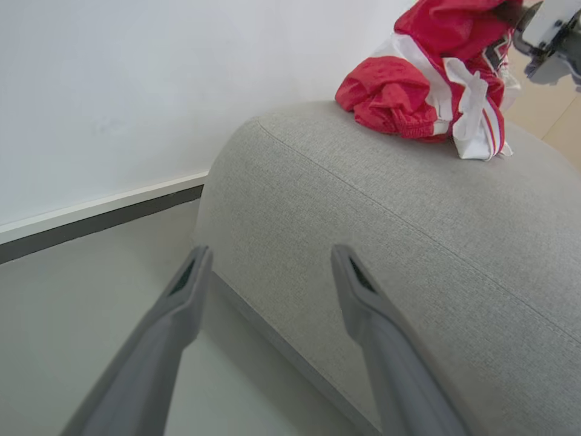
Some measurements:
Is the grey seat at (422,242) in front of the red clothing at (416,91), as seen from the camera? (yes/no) yes
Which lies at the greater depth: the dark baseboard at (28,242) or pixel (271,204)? the dark baseboard at (28,242)
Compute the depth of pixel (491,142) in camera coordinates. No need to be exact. roughly 39 cm
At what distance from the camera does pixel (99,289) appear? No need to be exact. roughly 46 cm
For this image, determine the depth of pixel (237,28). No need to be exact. roughly 55 cm
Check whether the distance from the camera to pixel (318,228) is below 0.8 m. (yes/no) yes
